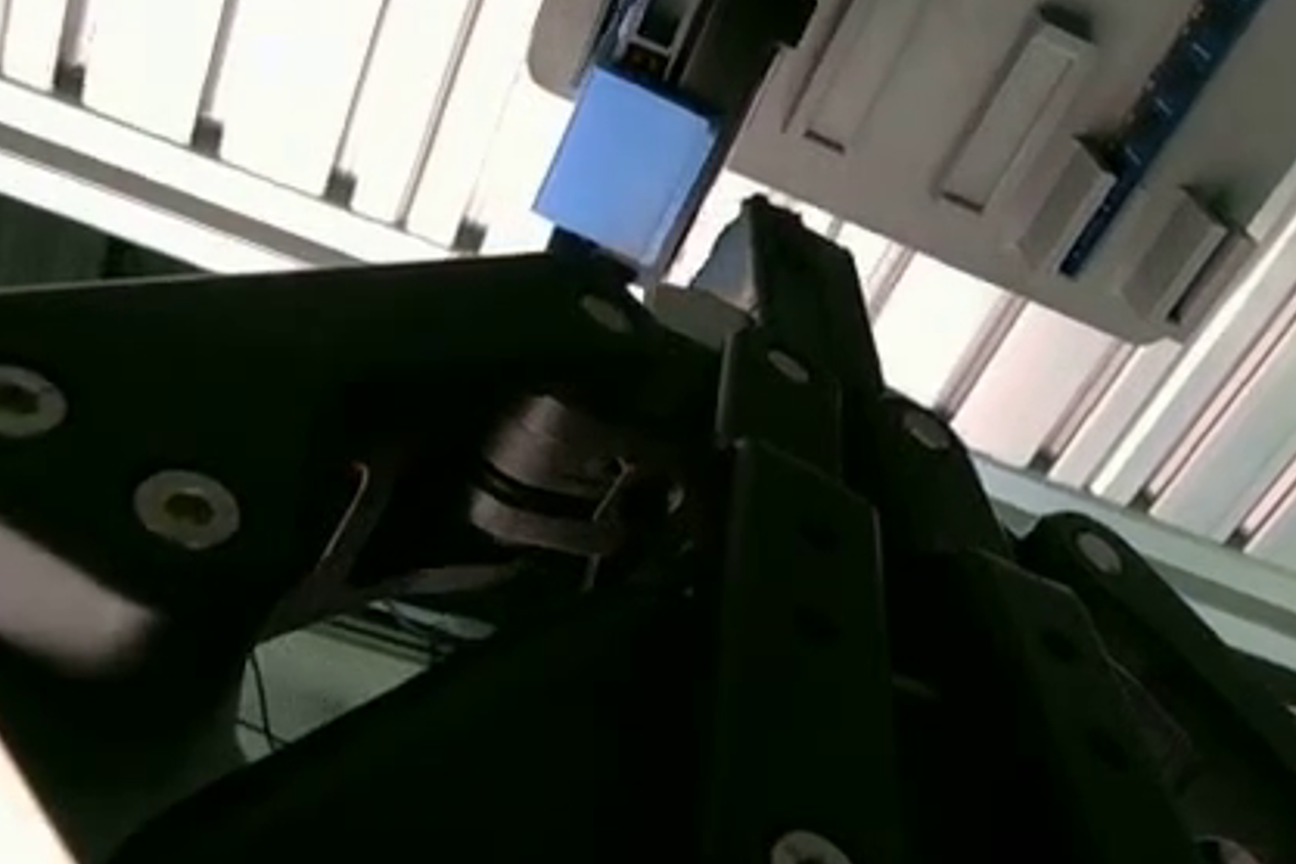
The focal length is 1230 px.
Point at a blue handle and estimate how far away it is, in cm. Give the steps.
Location: (626, 160)
Opposite edges: (562, 137), (688, 198)
Size in the image = sqrt((688 - 562)^2 + (198 - 137)^2) = 140 px
True size ≈ 2.1 cm
Depth = focal length * true size / size in the image = 1230 * 2.1 / 140 = 18.4 cm
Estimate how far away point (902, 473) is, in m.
0.119
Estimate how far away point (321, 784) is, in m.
0.065
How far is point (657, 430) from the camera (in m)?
0.112
